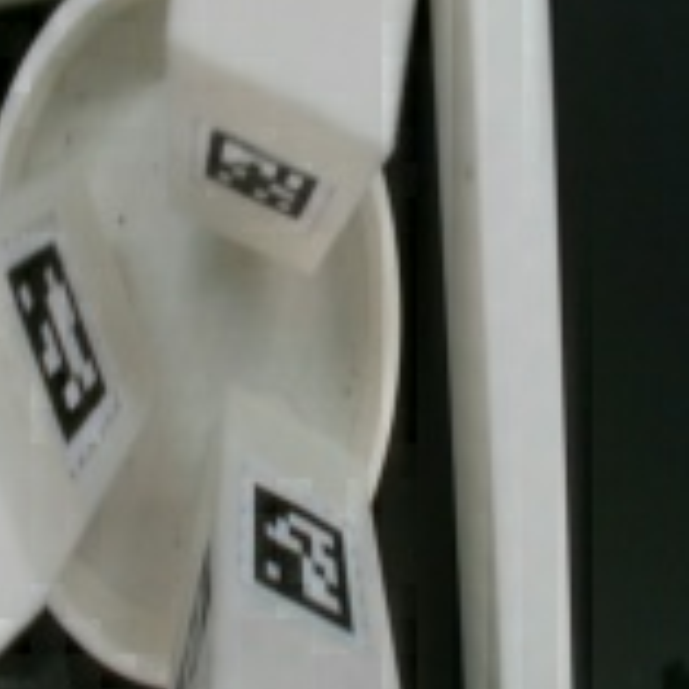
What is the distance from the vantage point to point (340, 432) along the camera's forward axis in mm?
187

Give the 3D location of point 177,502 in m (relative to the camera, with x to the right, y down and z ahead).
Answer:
(-0.044, 0.024, 0.182)

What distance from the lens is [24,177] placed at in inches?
6.45

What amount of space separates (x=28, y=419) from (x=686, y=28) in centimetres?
19.7

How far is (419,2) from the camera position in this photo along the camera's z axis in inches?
7.75

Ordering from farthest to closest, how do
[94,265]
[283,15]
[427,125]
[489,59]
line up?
[427,125]
[489,59]
[94,265]
[283,15]

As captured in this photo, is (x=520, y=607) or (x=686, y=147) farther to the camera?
(x=686, y=147)

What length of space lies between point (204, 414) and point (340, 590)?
0.066 metres

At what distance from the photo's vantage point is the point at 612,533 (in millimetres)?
224

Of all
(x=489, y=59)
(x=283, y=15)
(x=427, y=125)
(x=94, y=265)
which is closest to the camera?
(x=283, y=15)

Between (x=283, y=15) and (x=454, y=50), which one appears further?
(x=454, y=50)

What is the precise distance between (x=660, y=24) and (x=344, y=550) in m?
0.144

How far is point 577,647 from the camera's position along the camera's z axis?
0.738ft

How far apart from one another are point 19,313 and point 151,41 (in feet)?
0.236

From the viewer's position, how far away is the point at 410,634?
213 mm

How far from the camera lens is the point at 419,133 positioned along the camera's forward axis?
200 mm

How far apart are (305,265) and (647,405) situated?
4.85 inches

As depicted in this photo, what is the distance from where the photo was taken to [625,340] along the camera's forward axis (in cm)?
22.0

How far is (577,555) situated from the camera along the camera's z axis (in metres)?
0.222

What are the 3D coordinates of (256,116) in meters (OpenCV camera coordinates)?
(-0.014, -0.020, 0.107)

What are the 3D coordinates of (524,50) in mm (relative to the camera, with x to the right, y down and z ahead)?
(44, -40, 172)

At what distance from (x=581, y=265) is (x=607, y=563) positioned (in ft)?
0.182

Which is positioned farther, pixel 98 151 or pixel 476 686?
pixel 476 686
